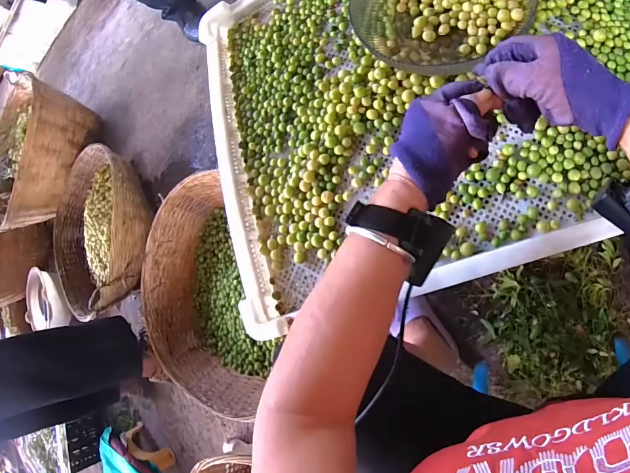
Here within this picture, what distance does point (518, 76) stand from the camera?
0.283m

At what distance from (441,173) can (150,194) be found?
3.855 feet

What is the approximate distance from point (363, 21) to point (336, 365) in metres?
0.480

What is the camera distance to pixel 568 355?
0.626 meters

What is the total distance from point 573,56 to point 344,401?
13.14 inches

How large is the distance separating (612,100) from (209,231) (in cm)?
93.3

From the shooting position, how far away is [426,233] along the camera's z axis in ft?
1.129

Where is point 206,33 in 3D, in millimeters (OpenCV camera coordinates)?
(-226, -370, 667)

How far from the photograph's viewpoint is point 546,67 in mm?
263

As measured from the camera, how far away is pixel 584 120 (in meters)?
0.258

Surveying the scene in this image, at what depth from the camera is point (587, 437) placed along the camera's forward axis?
194 mm

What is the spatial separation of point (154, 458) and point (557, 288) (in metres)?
1.317

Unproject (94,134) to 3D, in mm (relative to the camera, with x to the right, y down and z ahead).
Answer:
(-895, -403, 1381)

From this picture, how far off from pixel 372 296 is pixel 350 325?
3.0 cm

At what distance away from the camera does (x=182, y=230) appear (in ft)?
3.360

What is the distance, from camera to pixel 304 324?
0.316 metres

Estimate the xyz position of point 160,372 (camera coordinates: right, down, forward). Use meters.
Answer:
(-0.490, 0.381, 1.104)

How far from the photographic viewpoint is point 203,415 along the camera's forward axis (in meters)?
1.126
